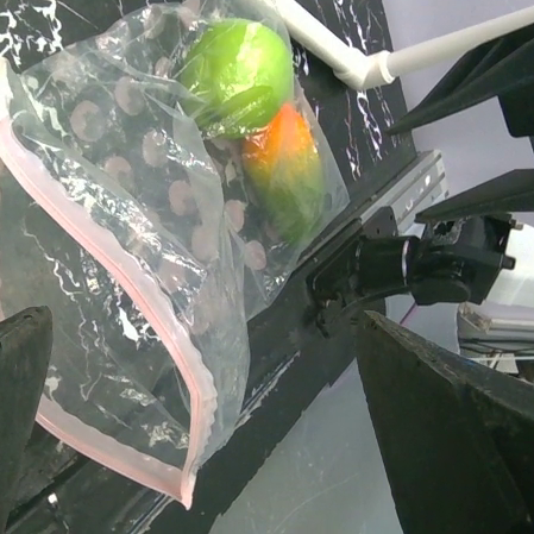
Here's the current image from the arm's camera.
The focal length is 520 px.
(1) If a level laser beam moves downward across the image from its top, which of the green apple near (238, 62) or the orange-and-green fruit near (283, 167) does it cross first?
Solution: the green apple
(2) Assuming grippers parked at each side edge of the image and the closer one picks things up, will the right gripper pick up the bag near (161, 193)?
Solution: no
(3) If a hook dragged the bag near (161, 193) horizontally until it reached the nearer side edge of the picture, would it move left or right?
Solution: left
